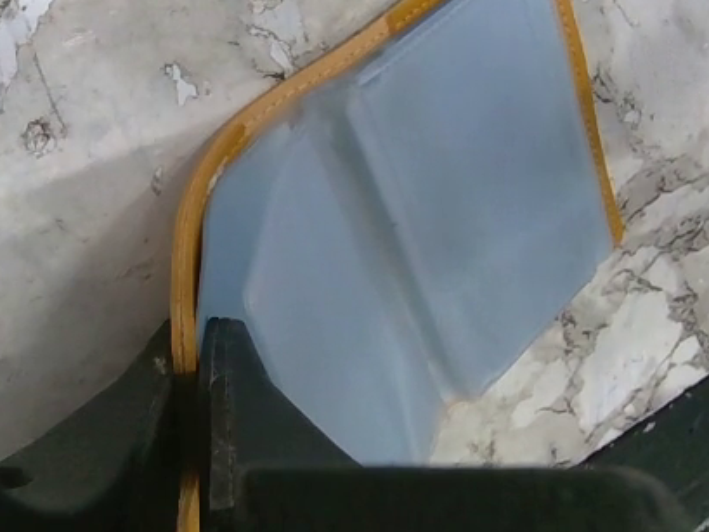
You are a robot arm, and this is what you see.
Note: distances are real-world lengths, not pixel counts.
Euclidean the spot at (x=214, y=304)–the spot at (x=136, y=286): 1.6 centimetres
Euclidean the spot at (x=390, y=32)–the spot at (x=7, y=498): 15.2 centimetres
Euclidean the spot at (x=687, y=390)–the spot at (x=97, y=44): 25.9 centimetres
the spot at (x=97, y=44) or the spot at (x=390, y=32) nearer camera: The spot at (x=97, y=44)
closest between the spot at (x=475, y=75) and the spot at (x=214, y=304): The spot at (x=214, y=304)
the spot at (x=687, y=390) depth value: 30.6 centimetres
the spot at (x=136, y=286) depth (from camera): 14.5 centimetres
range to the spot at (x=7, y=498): 3.5 centimetres
